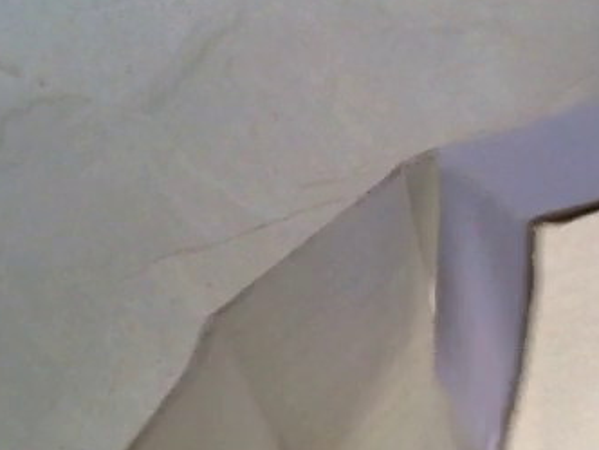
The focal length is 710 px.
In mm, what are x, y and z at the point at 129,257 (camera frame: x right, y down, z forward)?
(-46, 9, 199)

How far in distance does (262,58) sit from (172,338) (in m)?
0.085

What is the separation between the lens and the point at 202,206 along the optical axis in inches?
7.95

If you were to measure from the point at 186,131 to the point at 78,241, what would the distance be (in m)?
0.043

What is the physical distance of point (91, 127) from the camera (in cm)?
21.3

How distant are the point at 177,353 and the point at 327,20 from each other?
0.106 metres

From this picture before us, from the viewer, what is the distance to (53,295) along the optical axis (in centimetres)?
19.7

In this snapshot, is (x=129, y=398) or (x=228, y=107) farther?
(x=228, y=107)

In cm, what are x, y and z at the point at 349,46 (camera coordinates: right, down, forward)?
(1.5, -5.2, 21.4)

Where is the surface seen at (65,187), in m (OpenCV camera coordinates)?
(-0.064, -0.010, 0.207)

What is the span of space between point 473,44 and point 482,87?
14mm

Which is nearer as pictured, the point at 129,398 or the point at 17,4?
the point at 129,398

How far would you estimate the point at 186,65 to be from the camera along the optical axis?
216 millimetres

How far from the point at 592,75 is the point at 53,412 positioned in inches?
6.96

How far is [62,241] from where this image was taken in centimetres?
20.2

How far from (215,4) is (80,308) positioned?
9.7 centimetres

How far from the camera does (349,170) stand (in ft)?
0.661

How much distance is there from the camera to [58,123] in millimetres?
214

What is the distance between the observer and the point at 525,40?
210 millimetres

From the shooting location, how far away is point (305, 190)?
20.1cm
